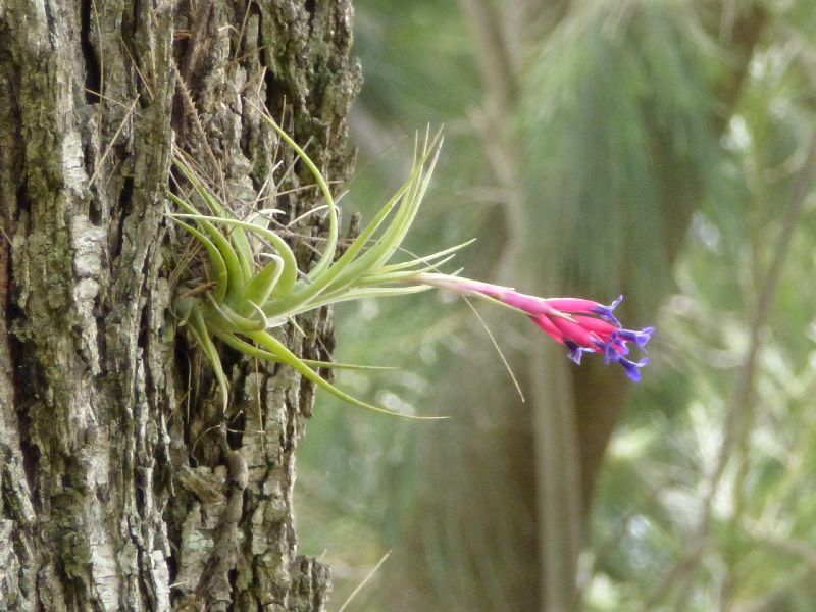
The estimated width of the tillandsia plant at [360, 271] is 9.1 cm.
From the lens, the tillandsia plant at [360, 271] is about 58.5 cm away.
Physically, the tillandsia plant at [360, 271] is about 17.0 cm in length.
